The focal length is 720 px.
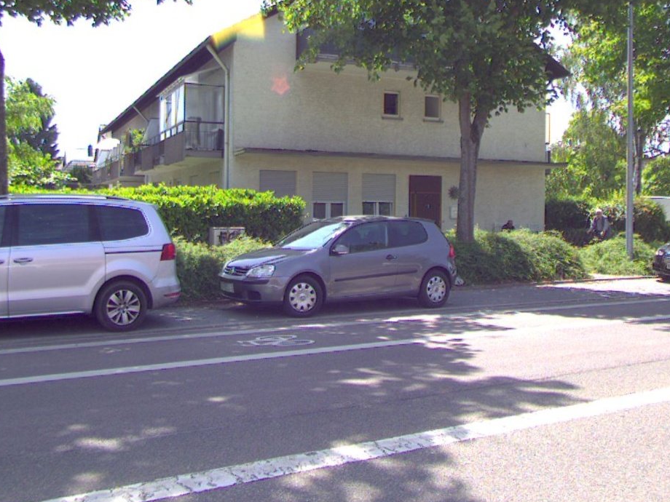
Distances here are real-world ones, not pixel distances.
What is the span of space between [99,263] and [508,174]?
19896 millimetres

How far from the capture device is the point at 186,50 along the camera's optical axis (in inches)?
935

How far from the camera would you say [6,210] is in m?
8.56

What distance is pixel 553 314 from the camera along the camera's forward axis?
34.8 ft

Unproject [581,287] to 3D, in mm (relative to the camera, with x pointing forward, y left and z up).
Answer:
(14886, -4980, -680)

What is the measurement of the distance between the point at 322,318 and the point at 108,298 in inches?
115

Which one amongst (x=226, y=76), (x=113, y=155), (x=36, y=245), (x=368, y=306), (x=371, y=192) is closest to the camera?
(x=36, y=245)

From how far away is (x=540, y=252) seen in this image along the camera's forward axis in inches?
669

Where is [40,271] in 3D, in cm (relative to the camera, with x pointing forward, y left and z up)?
(866, 362, -24)

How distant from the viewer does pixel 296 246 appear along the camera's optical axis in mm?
10890

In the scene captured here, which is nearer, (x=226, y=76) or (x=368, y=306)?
(x=368, y=306)

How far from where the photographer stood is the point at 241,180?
72.6 ft

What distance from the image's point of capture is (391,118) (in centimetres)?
2422

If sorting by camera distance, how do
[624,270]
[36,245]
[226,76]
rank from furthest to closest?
1. [226,76]
2. [624,270]
3. [36,245]

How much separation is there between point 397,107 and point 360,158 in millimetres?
2225

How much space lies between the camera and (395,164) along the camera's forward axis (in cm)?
2440

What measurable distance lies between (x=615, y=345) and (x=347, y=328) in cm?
315

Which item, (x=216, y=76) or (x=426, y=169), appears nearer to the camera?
(x=216, y=76)

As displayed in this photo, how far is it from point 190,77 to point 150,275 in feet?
46.4

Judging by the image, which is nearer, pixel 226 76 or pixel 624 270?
pixel 624 270

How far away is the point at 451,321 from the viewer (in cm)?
989

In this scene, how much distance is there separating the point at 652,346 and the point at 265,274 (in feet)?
16.9

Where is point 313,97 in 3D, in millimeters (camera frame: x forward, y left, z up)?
(22982, 722, 4796)
